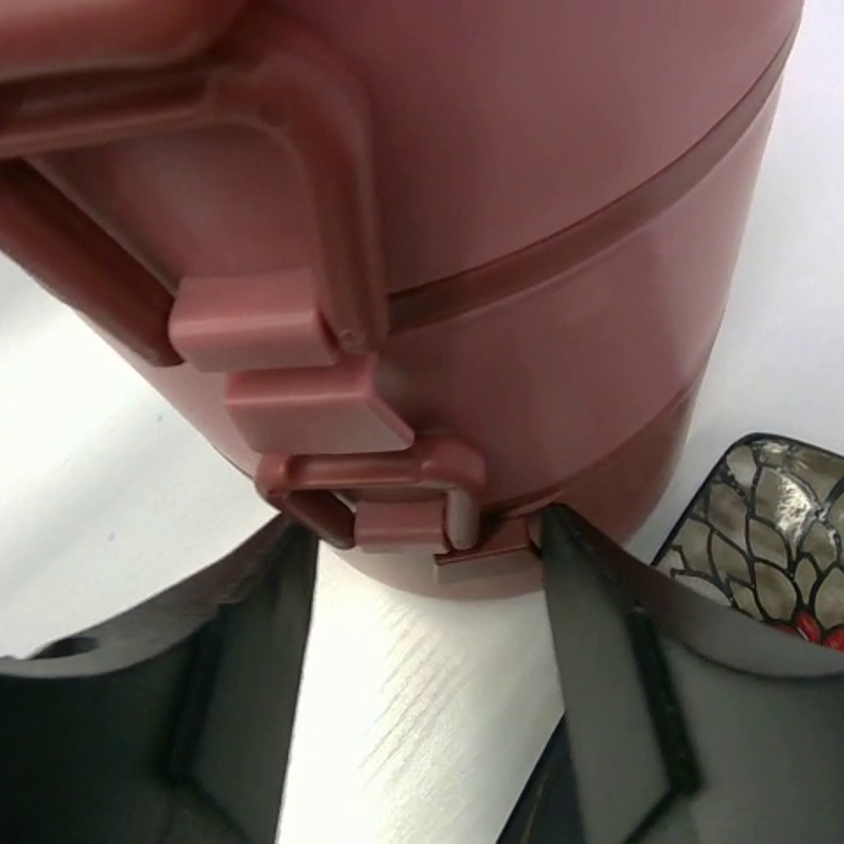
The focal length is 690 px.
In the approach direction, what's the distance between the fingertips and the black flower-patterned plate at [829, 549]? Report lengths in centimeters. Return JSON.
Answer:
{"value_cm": 2.1}
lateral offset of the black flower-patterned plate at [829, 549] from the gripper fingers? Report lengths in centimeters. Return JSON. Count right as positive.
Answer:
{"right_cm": 11.8}
